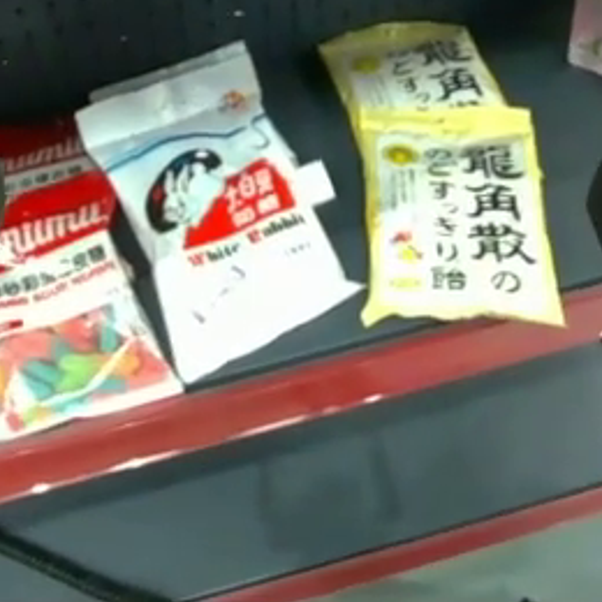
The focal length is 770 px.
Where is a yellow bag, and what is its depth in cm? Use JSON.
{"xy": [454, 179], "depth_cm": 56.5}
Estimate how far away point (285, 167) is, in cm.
55.5
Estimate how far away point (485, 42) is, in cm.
68.1
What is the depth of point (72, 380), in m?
0.50
